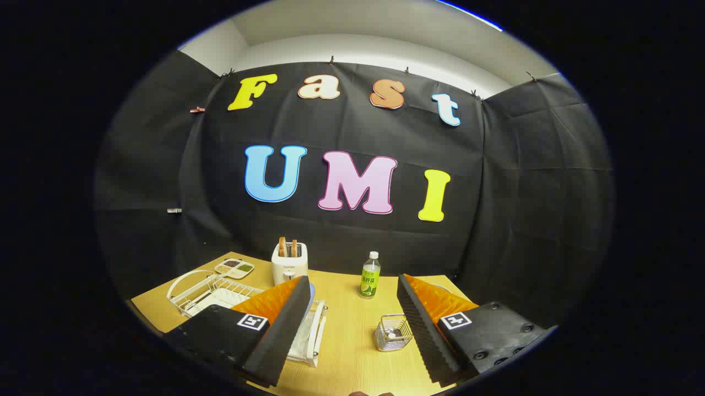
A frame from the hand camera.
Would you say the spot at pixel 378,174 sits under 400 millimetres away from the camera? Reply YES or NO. NO
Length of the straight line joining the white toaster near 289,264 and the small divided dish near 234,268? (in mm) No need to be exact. 328 millimetres
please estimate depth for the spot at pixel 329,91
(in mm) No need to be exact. 784 millimetres
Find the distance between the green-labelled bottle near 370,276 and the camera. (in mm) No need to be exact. 551 millimetres
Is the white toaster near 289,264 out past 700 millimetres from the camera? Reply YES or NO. NO
